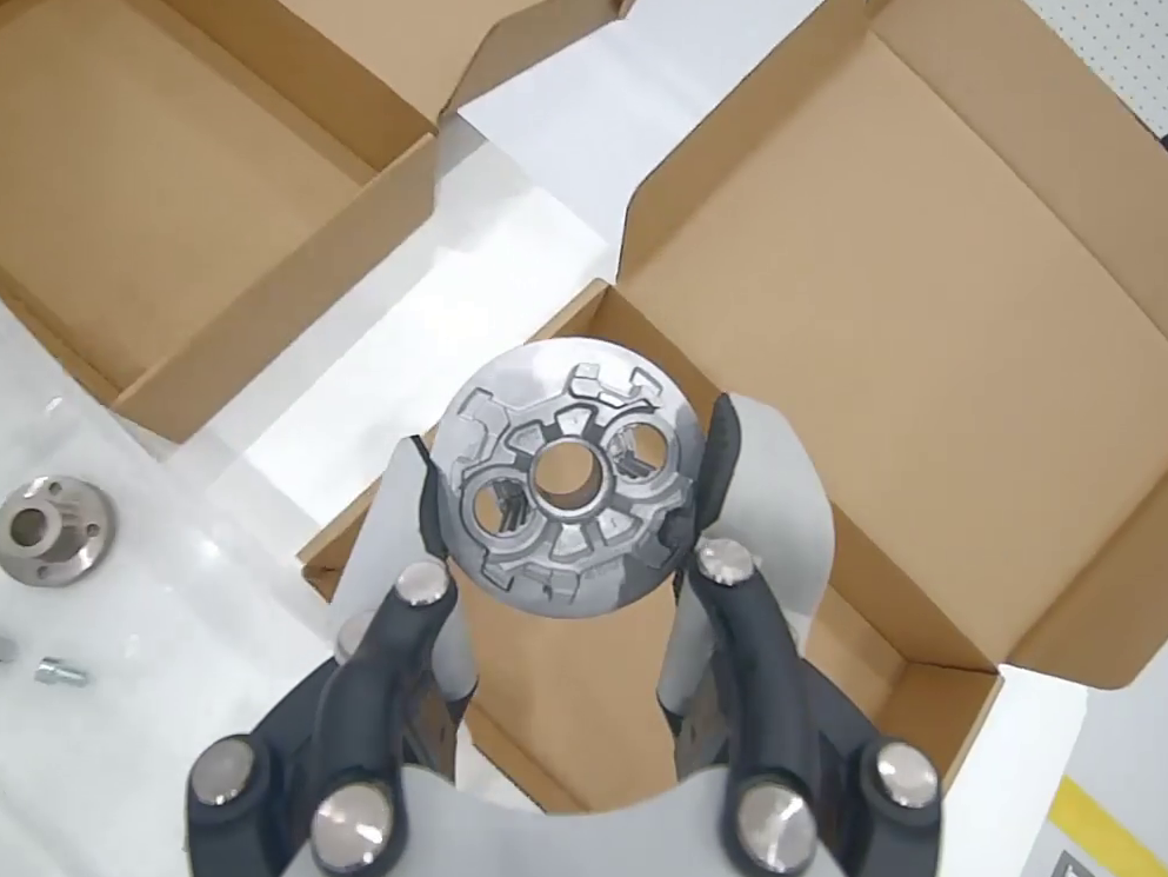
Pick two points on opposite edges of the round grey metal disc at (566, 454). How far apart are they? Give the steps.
True size ≈ 5.9 cm
Edge pixels: (543, 615), (584, 338)
Size in pixels = √((584 - 543)² + (615 - 338)²) = 280 px
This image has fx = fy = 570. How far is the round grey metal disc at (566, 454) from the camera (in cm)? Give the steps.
Depth = focal length · true size / size in pixels = 570 · 5.9 / 280 = 12.0 cm
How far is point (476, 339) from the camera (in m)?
0.36
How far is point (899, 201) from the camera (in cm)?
29.8
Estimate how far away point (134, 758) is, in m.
0.26
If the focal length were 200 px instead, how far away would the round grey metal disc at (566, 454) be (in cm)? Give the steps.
Depth = focal length · true size / size in pixels = 200 · 5.9 / 280 = 4.2 cm
